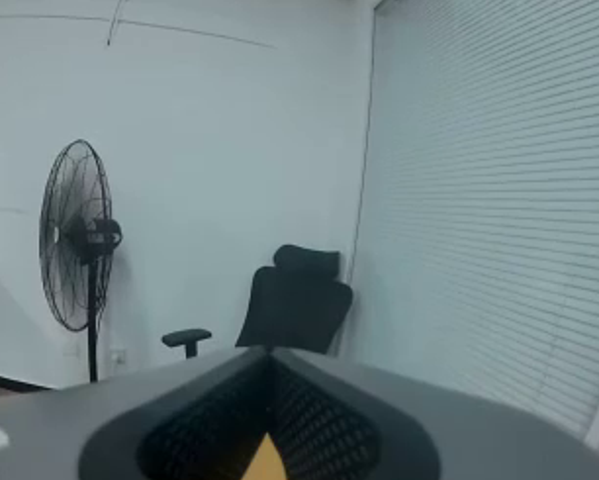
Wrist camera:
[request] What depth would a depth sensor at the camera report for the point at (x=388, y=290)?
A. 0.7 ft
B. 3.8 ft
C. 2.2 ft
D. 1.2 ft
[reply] B
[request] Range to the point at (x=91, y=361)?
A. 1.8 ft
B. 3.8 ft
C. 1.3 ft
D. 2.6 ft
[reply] B
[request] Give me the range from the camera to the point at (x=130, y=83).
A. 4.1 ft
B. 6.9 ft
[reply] A
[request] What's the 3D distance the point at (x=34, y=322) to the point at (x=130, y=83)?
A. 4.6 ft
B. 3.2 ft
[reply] A
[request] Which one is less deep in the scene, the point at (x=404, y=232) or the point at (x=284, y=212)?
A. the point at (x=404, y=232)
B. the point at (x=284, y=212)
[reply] A
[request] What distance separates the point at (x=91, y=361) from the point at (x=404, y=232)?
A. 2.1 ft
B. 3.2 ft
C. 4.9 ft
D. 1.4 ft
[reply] C
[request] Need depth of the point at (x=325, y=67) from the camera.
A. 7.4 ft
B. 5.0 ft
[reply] B
